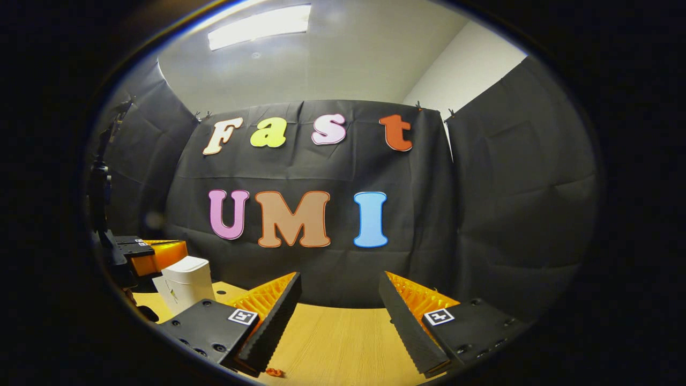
Q1. How far back from the lens is pixel (282,133)?
A1. approximately 36.1 in

Q2. Please report the distance between the lens and pixel (228,103).
A2. approximately 64.4 in

Q3. I'm wondering how far pixel (250,121) is from pixel (478,168).
A3. approximately 55.8 in

